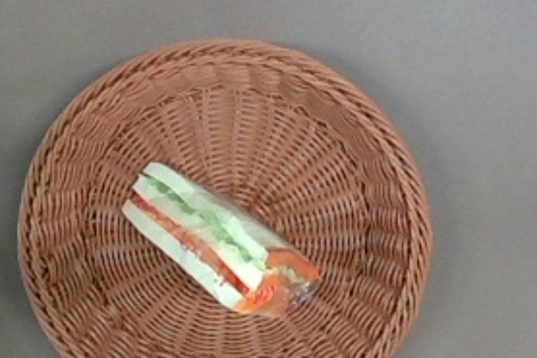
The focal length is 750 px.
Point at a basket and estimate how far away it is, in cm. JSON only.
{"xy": [80, 318], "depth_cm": 57.0}
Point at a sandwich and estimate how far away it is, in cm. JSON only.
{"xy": [215, 240], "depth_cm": 49.0}
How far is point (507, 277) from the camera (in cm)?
59.7
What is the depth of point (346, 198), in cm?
57.1
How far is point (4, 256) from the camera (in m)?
0.602
